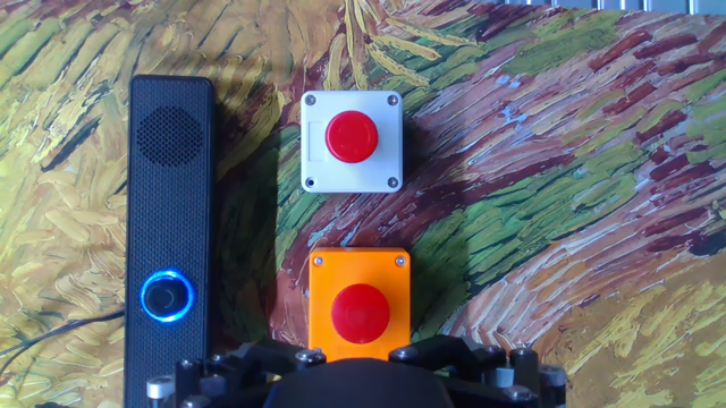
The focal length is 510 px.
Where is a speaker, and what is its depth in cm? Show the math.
Position in the image: (170, 232)
Edge pixels: (127, 241), (211, 243)
Size in the image = √((211 − 127)² + (243 − 241)²) = 84 px
Physical size ≈ 5.9 cm
Distance from the camera = focal length × physical size / size in the image = 510 × 5.9 / 84 = 35.8 cm
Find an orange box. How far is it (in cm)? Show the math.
Position in the image: (359, 275)
Edge pixels: (309, 304), (410, 304)
Size in the image = 410 − 309 = 101 px
Physical size ≈ 7.2 cm
Distance from the camera = focal length × physical size / size in the image = 510 × 7.2 / 101 = 36.4 cm
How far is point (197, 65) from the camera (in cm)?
42.3
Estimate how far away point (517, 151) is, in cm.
42.9
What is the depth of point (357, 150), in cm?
33.2
